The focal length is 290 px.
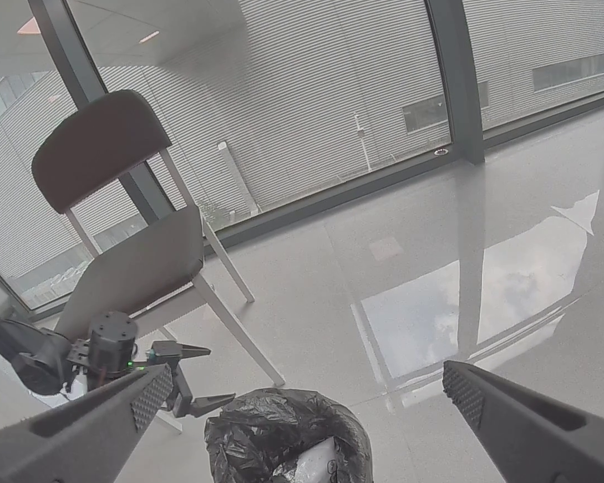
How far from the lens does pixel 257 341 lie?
0.882m

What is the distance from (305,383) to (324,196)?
0.844 metres

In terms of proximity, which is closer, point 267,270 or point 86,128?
point 86,128

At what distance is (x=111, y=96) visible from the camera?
0.599m

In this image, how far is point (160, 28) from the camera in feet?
2.907

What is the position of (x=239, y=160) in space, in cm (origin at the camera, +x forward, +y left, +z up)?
(122.6, 27.9, 35.6)

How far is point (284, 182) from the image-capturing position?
131.3 centimetres

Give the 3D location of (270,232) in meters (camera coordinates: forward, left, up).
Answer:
(1.371, 0.149, 0.042)

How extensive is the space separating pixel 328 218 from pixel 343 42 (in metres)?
0.759

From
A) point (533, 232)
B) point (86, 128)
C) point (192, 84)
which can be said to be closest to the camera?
point (86, 128)

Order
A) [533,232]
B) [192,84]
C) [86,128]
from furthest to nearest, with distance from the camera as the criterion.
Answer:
[192,84] > [533,232] > [86,128]

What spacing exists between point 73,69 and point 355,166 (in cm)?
126.6

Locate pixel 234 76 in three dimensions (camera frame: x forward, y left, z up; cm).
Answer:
(103.4, 27.2, 66.1)

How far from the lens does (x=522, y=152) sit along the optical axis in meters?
1.122

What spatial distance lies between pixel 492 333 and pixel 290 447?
1.746ft

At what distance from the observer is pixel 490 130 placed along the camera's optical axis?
4.064 ft

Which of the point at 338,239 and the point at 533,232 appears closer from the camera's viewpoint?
the point at 533,232

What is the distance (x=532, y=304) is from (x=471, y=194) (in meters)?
0.566

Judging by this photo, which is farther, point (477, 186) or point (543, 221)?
point (477, 186)

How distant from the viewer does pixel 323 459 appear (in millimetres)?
395

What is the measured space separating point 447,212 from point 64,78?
1565 millimetres

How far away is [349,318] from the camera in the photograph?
829 millimetres

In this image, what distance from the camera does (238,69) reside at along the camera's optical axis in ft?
3.357
